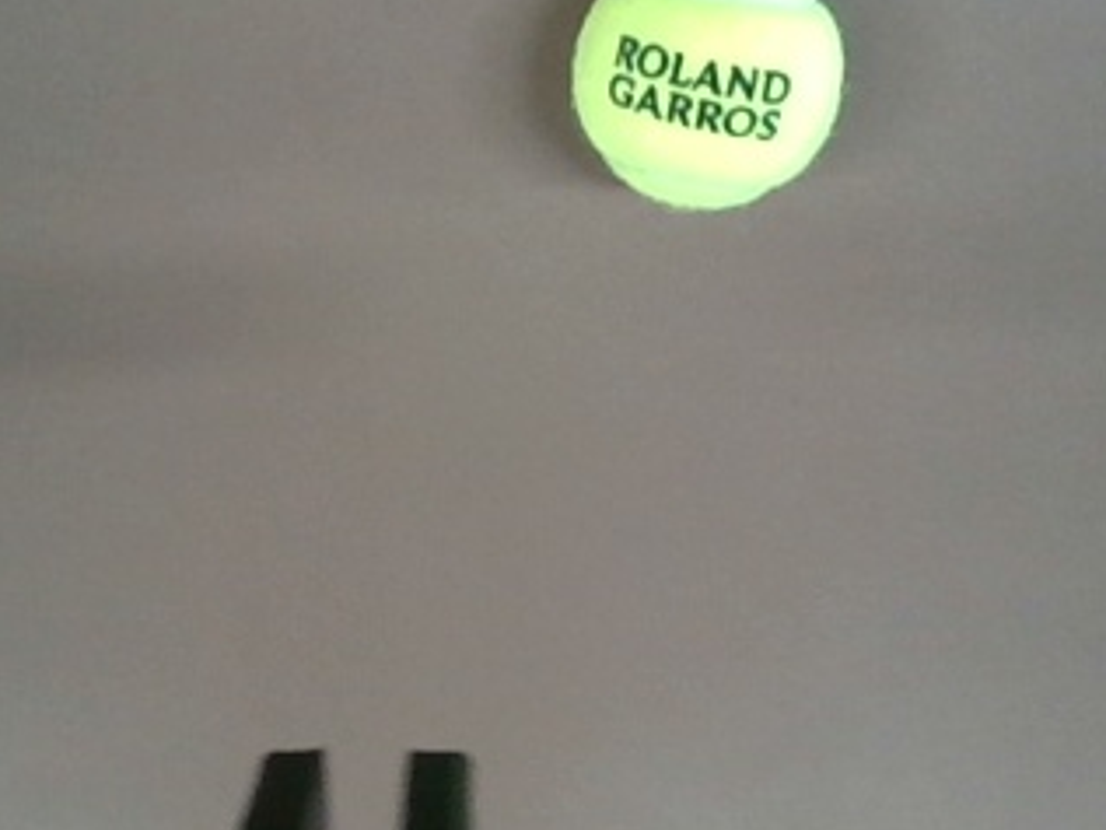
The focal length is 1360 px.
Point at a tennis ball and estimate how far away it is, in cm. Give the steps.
Location: (705, 78)
Edges: (595, 149), (817, 1)
Size in the image = sqrt((817 - 595)^2 + (149 - 1)^2) = 267 px
True size: about 6.3 cm
Depth = focal length * true size / size in the image = 1360 * 6.3 / 267 = 32.1 cm
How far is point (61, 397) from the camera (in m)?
0.42
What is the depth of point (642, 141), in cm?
33.1
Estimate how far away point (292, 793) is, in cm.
15.1
